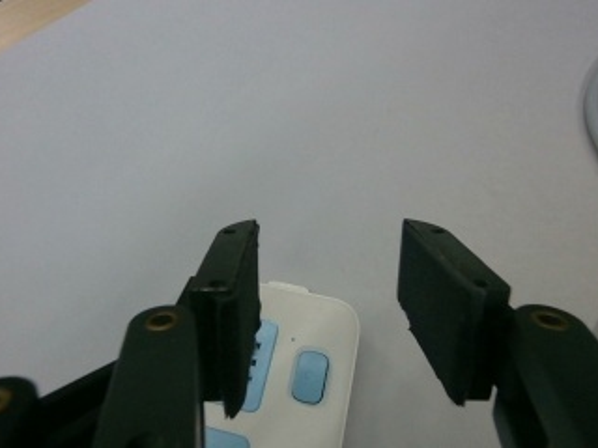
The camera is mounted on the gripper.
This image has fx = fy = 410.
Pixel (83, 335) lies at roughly 19.2 cm from the camera.
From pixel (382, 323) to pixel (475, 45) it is 20.3 cm.
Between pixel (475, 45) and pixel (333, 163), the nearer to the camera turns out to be pixel (333, 163).
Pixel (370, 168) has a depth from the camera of 22.8 cm.
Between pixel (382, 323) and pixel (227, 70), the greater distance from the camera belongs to pixel (227, 70).
